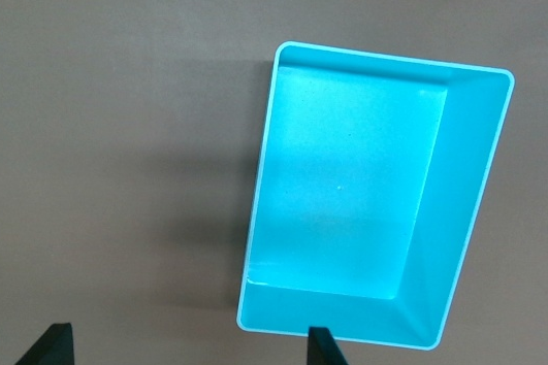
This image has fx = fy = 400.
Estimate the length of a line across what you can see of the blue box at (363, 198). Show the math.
Actual span ≈ 24.9 cm
Opposite edges: (257, 183), (475, 214)
Span in pixels = √((475 - 257)² + (214 - 183)²) = 220 px
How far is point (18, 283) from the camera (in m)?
0.56
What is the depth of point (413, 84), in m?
0.49
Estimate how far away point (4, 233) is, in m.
0.54
